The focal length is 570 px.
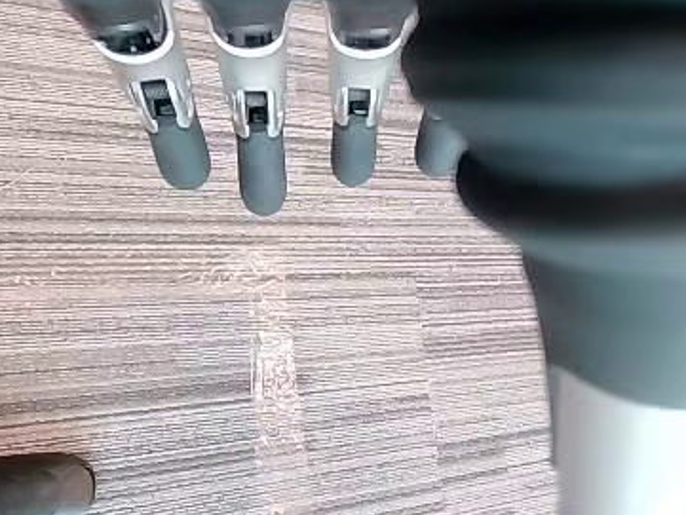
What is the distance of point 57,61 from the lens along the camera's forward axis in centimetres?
55.3

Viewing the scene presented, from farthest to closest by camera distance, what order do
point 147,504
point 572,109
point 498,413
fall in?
point 498,413
point 147,504
point 572,109

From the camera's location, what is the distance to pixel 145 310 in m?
0.544

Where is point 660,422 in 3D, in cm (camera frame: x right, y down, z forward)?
(3.5, 1.8, 6.5)

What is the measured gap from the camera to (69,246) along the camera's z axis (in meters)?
0.525

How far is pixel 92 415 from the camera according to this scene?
0.508 metres

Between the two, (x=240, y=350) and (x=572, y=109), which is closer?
(x=572, y=109)

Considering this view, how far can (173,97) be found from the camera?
0.144m

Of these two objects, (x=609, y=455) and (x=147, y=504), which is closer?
(x=609, y=455)

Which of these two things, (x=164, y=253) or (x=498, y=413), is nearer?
(x=164, y=253)

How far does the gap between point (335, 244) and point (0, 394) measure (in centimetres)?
35.9

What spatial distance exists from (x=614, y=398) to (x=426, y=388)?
2.031 feet

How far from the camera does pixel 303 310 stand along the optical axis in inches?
24.23

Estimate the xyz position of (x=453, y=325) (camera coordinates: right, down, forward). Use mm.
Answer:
(133, 83, 702)

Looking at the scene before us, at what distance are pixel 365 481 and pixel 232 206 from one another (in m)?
0.326

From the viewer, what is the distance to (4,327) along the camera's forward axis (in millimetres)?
491

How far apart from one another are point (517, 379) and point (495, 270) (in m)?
0.139

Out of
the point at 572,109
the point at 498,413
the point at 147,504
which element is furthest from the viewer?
the point at 498,413

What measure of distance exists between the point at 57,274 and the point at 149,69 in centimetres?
44.8

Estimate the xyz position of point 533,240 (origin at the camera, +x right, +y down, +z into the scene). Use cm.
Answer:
(2.0, -0.2, 6.3)

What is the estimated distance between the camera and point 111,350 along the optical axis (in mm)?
525

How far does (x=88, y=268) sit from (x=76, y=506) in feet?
0.690

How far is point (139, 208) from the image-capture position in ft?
1.834
